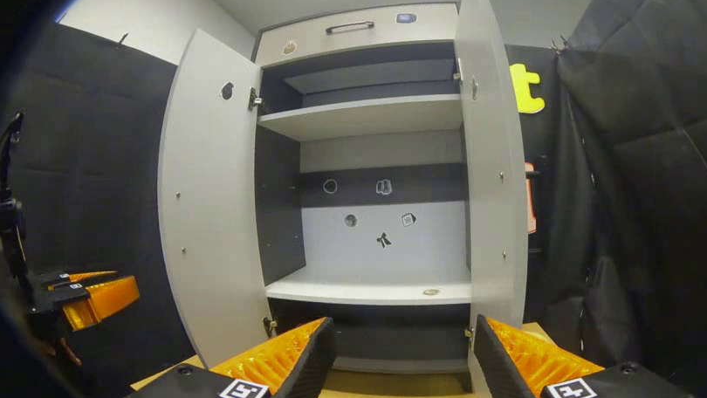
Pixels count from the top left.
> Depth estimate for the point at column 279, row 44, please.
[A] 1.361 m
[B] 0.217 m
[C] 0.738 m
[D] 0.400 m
B
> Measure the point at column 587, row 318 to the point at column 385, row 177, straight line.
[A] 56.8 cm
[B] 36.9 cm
B
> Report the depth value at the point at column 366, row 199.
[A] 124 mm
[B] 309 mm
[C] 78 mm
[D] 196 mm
B
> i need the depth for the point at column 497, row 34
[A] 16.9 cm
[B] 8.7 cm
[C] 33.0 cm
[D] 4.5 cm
B
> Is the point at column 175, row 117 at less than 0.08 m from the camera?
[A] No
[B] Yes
A
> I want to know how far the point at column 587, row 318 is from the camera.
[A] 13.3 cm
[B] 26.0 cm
B
